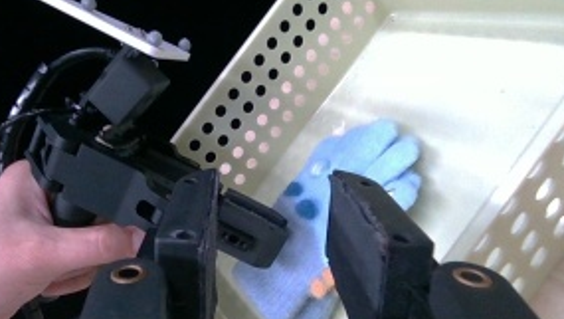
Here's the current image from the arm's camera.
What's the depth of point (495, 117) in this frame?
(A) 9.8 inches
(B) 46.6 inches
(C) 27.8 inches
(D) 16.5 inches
A
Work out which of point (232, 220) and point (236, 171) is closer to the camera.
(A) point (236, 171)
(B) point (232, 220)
B
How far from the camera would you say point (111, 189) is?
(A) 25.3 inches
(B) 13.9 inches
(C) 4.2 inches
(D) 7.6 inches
D
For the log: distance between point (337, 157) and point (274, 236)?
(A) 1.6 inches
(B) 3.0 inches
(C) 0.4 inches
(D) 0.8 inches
B
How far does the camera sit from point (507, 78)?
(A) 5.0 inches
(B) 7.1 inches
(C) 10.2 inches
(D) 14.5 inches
C
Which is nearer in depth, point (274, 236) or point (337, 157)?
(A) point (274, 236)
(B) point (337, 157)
A
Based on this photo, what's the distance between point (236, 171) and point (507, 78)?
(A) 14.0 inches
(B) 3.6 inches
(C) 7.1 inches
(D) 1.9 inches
C
